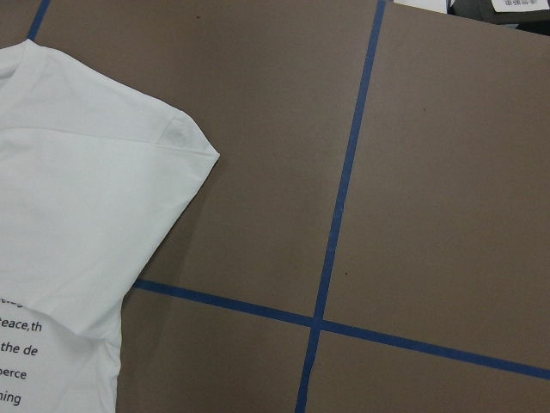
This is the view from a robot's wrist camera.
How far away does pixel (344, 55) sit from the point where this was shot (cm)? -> Approx. 48.0 cm.
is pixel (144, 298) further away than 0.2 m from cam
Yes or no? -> Yes.
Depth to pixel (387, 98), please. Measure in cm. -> Approx. 47.0 cm.
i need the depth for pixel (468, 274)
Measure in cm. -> Approx. 42.8 cm.
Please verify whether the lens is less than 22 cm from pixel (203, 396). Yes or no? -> No.
